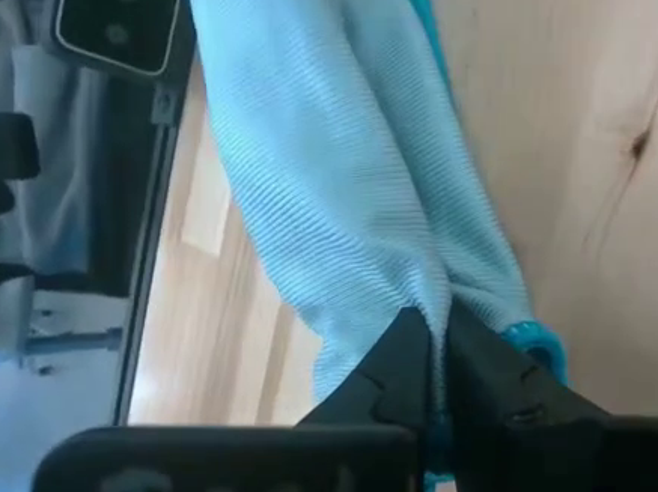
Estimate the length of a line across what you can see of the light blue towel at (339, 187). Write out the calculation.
Actual span: about 5.8 cm
Edge pixels: (246, 223), (462, 140)
Apparent span = sqrt((462 - 246)^2 + (223 - 140)^2) = 231 px
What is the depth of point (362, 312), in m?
0.11
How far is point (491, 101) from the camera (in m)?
0.12
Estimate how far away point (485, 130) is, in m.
0.12
